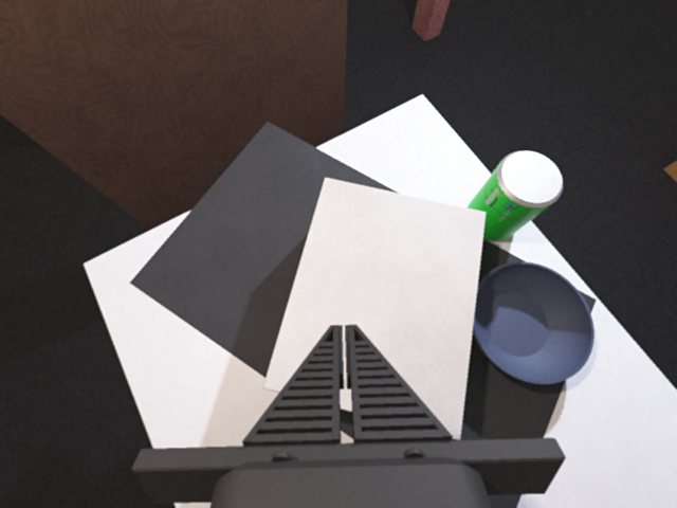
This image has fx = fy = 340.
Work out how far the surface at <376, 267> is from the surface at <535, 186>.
202 millimetres
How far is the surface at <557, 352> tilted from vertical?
46 deg
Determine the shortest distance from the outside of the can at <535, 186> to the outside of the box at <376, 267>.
28 millimetres
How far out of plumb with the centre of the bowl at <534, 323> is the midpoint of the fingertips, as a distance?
229 millimetres
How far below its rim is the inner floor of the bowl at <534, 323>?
38 millimetres
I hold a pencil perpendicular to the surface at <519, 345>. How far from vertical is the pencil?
0 deg
